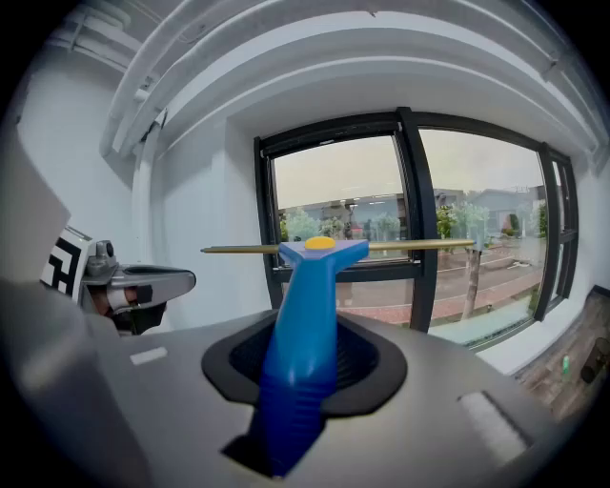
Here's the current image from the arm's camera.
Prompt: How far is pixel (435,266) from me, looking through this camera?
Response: 589mm

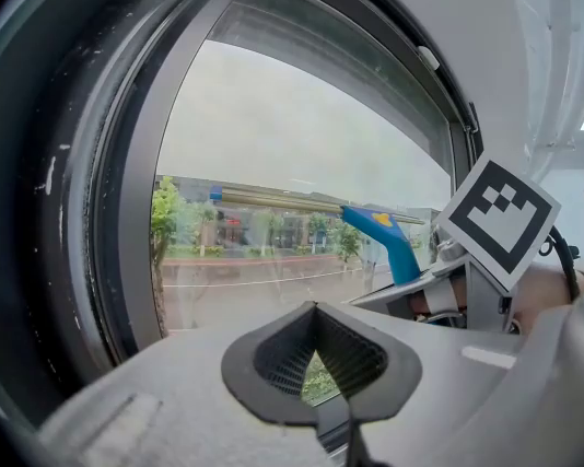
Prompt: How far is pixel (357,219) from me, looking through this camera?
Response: 165mm

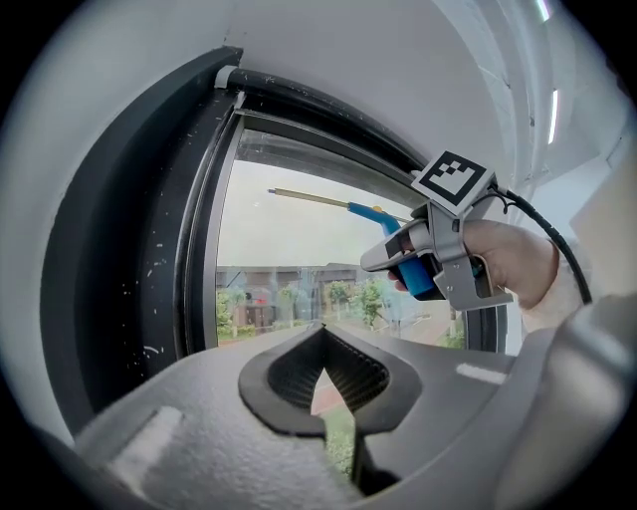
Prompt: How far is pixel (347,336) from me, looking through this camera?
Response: 86mm

